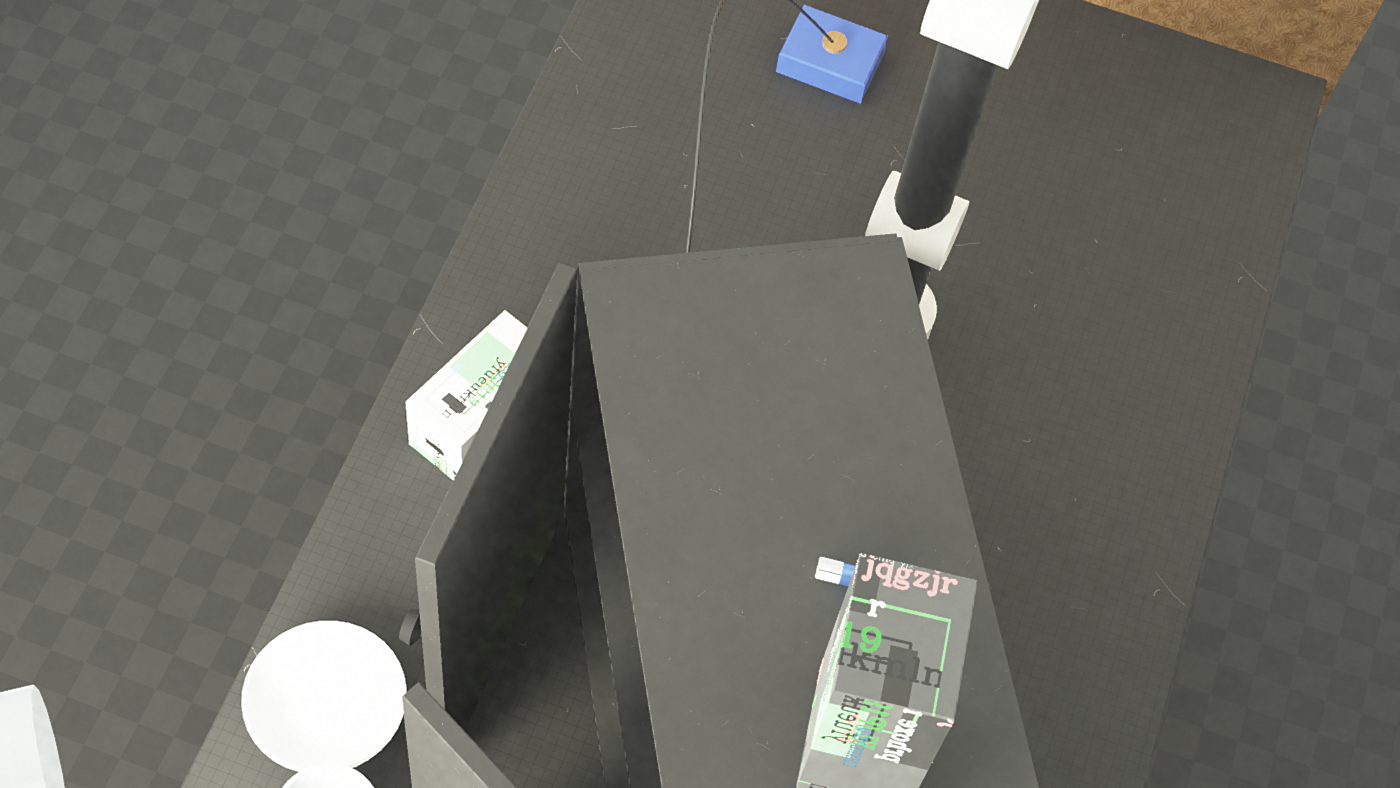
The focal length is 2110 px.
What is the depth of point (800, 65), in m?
2.042
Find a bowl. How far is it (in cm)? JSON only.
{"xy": [323, 696], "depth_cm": 171.3}
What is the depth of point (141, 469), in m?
2.754
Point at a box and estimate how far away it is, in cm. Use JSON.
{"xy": [888, 677], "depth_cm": 115.5}
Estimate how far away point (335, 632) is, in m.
1.712
